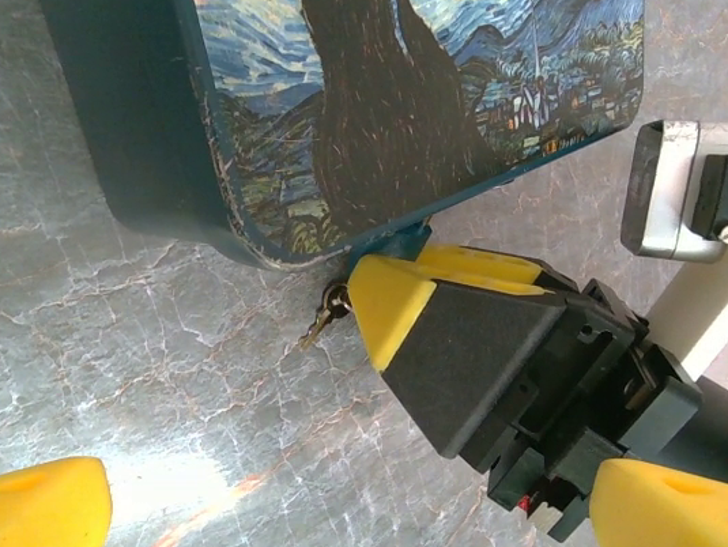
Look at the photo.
Along the camera's viewing axis, pixel (82, 42) is 0.120 m out.
Seen from the camera, pixel (645, 342) lies at a depth of 0.170 m.
Measured point to point, pixel (123, 234) and pixel (248, 271) are 0.043 m apart.
Pixel (123, 234) is at a depth of 0.149 m.
The straight-line distance between pixel (523, 456) and pixel (578, 374) is 0.030 m.
Relative to the camera, pixel (578, 374) sits at a depth of 0.156 m.
In the depth comparison of pixel (248, 271) and pixel (68, 151), the closer one is pixel (68, 151).
The picture puts pixel (523, 456) at a depth of 0.162 m.
